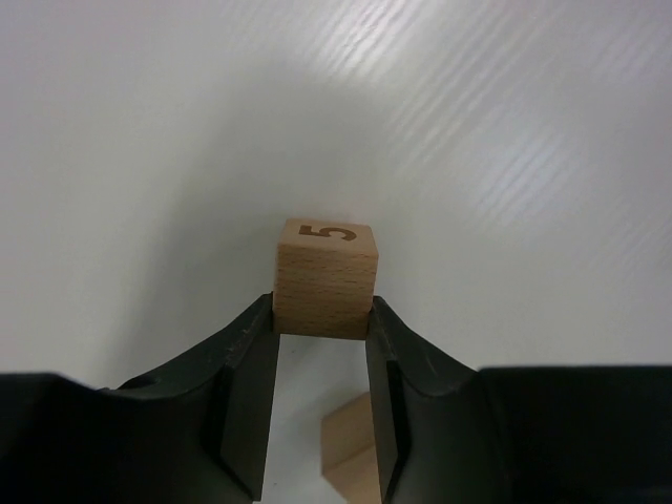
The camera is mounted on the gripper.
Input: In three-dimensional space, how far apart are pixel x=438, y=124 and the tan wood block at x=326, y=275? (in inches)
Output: 2.7 in
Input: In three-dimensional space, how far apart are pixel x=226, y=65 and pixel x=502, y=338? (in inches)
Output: 5.9 in
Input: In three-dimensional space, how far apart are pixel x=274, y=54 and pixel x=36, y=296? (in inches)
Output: 5.0 in
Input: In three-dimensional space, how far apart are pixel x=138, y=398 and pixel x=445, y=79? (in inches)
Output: 5.2 in
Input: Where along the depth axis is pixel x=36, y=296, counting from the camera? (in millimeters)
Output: 156 mm
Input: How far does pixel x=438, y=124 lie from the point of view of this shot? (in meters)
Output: 0.143 m
